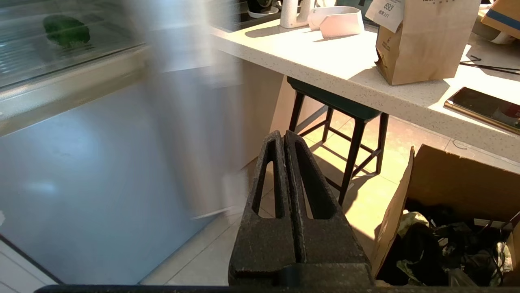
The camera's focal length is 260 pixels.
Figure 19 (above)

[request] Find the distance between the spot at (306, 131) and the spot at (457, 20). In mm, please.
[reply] about 1091 mm
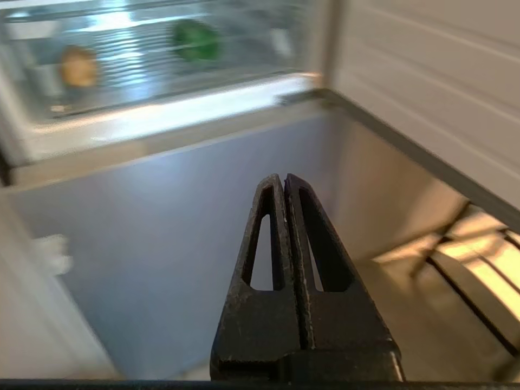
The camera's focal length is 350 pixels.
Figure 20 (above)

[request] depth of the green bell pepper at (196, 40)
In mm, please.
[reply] about 596 mm
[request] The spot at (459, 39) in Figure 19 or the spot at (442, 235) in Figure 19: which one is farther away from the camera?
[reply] the spot at (442, 235) in Figure 19
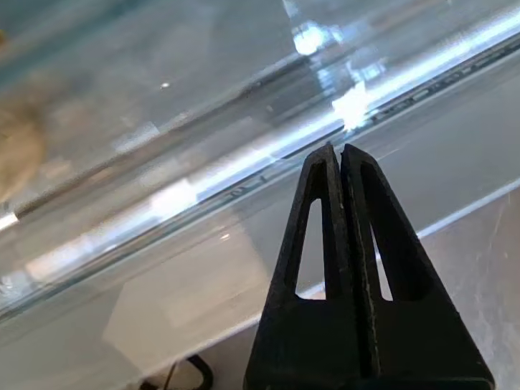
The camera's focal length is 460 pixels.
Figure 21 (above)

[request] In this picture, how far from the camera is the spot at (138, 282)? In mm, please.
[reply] about 264 mm
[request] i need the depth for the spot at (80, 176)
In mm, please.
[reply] about 245 mm
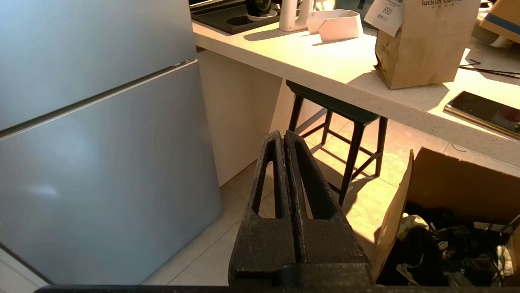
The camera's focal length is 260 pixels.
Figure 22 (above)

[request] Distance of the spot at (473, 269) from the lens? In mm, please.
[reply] about 900 mm
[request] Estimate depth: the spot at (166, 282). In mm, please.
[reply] about 1029 mm
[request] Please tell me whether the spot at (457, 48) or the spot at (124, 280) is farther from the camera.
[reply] the spot at (124, 280)
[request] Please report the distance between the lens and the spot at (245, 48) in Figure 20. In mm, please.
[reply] about 642 mm
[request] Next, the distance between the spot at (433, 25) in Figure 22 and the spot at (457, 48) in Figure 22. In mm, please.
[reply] about 67 mm
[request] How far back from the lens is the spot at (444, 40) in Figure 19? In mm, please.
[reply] about 458 mm
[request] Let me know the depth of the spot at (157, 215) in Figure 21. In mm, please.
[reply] about 252 mm
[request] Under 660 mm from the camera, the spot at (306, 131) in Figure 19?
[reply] nope
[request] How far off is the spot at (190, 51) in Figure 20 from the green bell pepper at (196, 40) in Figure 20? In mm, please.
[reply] about 23 mm
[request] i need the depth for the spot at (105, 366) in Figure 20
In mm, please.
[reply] about 960 mm
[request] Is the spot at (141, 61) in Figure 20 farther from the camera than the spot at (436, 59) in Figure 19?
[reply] yep
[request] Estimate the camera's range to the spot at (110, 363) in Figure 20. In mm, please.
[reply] about 932 mm
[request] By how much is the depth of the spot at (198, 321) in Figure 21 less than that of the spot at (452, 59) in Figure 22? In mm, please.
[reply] 206 mm
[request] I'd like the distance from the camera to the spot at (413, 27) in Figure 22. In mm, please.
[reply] about 443 mm
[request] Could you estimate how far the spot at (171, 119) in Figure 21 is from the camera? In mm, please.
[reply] about 236 mm
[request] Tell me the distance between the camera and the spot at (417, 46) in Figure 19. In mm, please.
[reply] about 464 mm
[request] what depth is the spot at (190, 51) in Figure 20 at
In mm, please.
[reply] about 606 mm
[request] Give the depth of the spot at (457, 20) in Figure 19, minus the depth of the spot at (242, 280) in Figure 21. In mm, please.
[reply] 185 mm
